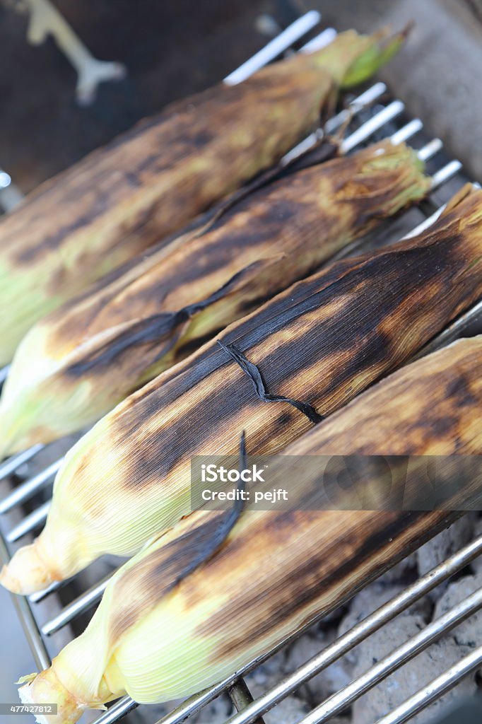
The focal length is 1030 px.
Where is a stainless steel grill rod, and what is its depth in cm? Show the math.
Pixel: (274, 47)
Opposite edges: (227, 85), (319, 13)
Apparent size = √((319 − 227)² + (85 − 13)²) = 117 px
Physical size ≈ 7.0 cm
Distance = focal length × physical size ÷ apparent size = 1030 × 7.0 ÷ 117 = 61.6 cm
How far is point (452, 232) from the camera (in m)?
0.481
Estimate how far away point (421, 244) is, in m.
0.477
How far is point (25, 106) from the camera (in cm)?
64.7
